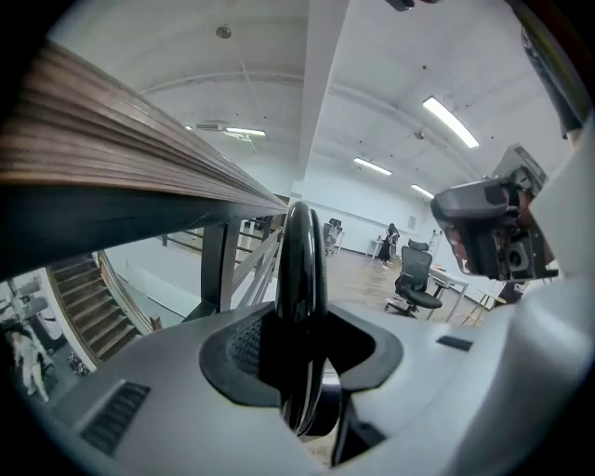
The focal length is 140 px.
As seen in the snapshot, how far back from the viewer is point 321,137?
3.671m

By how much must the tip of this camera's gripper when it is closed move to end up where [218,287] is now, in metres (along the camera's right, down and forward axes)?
(-0.134, 0.033, 0.089)

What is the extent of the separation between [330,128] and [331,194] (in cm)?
230.0

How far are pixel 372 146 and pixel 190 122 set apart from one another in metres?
6.077

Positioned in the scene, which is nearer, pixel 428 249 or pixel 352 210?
pixel 428 249

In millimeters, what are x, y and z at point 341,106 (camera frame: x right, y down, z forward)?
(941, -2734, 2317)

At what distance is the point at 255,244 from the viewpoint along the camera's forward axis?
10.971ft

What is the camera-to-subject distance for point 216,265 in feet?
0.630

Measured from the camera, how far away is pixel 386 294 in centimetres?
217.6

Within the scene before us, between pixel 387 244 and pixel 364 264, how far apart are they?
1513 mm

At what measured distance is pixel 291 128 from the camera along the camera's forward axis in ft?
11.423

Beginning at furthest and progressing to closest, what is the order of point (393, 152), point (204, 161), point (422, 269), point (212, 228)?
point (393, 152)
point (422, 269)
point (212, 228)
point (204, 161)

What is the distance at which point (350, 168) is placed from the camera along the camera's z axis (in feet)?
15.654

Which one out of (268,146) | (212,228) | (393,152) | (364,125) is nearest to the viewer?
(212,228)

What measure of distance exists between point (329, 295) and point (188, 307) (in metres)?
1.788

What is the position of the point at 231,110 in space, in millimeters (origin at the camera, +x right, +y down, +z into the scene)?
(-1846, -3433, 2914)

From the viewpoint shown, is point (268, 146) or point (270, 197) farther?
point (268, 146)

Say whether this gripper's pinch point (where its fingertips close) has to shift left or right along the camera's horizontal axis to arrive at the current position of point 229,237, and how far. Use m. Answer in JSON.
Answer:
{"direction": "left", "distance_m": 0.111}

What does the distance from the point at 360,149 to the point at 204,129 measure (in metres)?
4.773

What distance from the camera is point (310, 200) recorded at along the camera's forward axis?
506.1 centimetres

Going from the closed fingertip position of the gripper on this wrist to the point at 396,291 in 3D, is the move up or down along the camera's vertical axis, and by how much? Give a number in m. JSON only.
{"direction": "down", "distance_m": 0.679}

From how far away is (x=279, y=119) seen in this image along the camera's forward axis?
3157 millimetres

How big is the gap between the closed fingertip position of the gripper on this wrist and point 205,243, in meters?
0.169

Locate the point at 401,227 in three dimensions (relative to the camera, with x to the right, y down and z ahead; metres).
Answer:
(4.353, -0.273, 5.128)

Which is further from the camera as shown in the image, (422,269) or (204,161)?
(422,269)

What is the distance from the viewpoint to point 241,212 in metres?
0.217

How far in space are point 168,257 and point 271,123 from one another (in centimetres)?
412.8
